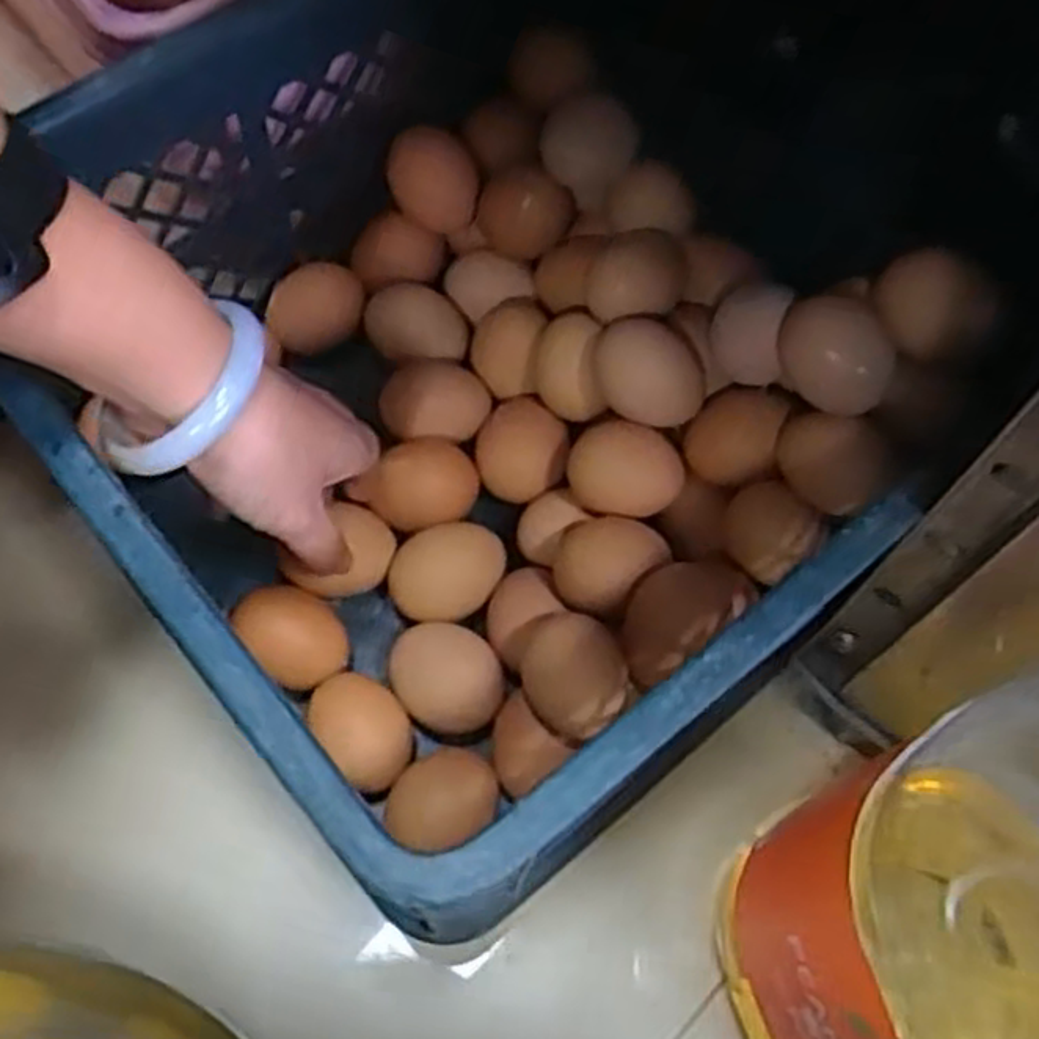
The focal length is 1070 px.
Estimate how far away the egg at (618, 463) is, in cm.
47.8
